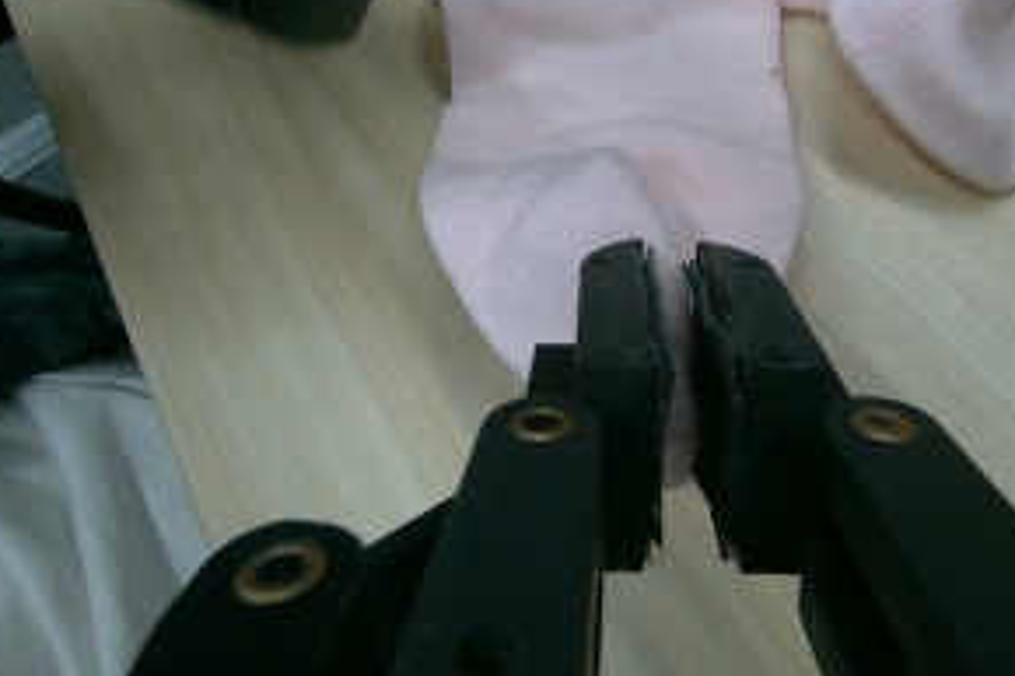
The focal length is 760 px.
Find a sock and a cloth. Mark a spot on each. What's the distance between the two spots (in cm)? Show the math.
Sock: at (575, 89), depth ≈ 18.4 cm
Cloth: at (36, 548), depth ≈ 19.3 cm
Offset in the image plane ≈ 18.0 cm
Depth offset = 19.3 - 18.4 = 0.9 cm
Distance = √(offset in the image plane² + depth offset²) = √(18.0² + 0.9²) = 18.0 cm
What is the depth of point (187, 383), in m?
0.17
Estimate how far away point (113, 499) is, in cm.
20.5
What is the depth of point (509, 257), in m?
0.12
